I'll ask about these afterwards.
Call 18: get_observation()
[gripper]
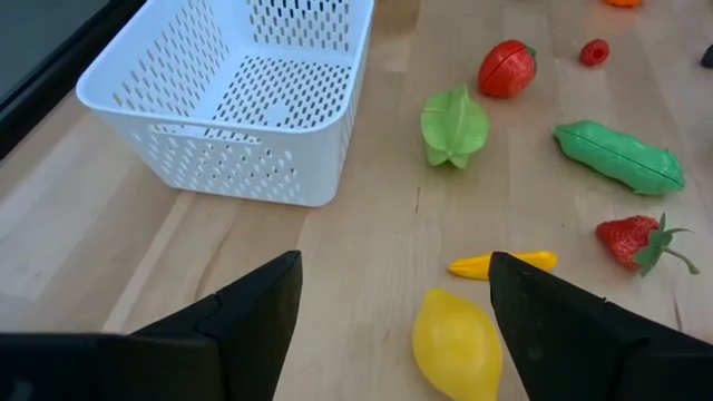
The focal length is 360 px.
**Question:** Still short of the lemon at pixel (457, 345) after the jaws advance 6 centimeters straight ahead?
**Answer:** no

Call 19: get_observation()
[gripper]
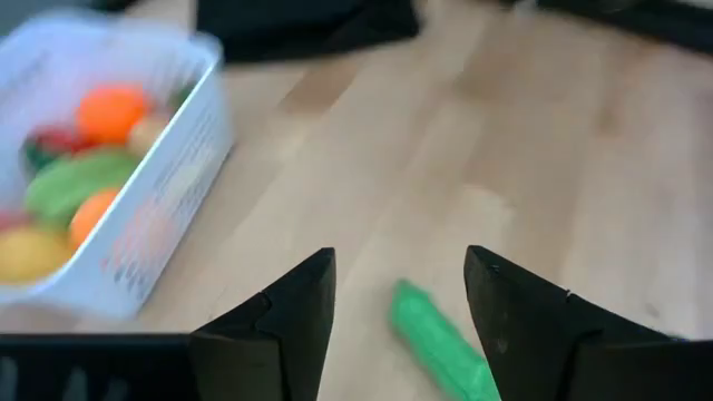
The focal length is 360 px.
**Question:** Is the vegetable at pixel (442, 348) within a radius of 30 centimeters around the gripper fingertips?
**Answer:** yes

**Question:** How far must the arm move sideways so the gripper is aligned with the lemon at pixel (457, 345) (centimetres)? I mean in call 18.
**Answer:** 3.6 centimeters to the right

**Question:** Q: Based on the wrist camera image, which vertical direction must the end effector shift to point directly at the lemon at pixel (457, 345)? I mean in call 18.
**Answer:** down

